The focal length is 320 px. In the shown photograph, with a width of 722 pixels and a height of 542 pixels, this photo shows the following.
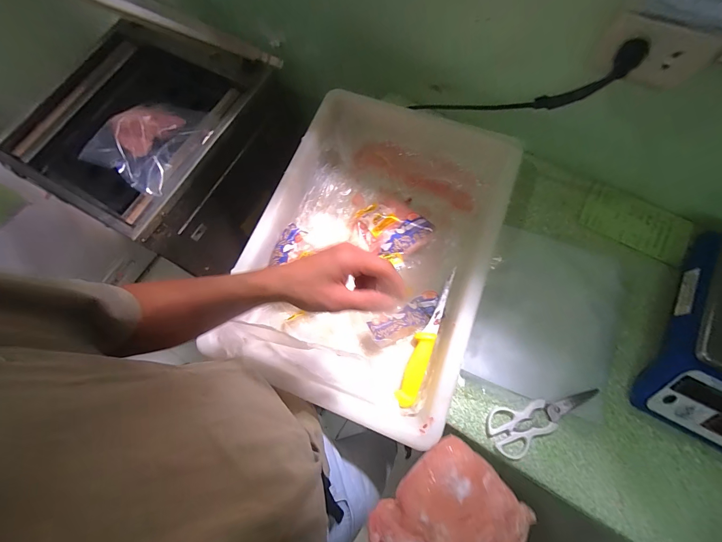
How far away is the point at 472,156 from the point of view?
64.6 centimetres

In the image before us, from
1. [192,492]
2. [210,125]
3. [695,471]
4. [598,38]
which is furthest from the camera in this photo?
[210,125]

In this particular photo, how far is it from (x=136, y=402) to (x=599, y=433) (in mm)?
657

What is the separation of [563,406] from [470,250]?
0.307 meters

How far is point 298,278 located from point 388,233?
0.297 metres

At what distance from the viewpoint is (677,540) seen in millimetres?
473

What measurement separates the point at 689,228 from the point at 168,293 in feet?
2.991

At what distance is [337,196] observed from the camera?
2.175ft

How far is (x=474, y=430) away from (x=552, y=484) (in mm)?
140

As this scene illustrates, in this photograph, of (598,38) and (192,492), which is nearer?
(192,492)

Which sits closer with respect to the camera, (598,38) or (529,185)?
(598,38)

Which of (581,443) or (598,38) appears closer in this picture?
(598,38)

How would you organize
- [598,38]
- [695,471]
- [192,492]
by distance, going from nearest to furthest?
[192,492] < [598,38] < [695,471]

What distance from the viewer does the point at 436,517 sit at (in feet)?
1.018

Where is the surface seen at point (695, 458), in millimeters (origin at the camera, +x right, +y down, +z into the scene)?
(537, 300, 507)

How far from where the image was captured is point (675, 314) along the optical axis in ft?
1.702

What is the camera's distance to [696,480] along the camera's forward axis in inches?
19.60

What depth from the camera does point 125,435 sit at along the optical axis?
228mm

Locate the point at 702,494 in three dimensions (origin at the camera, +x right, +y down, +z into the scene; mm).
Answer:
(530, 347, 491)

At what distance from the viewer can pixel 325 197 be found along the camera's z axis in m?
0.673

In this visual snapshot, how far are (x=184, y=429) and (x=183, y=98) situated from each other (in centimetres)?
85.8

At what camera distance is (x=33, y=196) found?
948 mm

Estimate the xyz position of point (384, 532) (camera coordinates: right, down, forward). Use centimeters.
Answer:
(2.4, 26.2, 31.8)
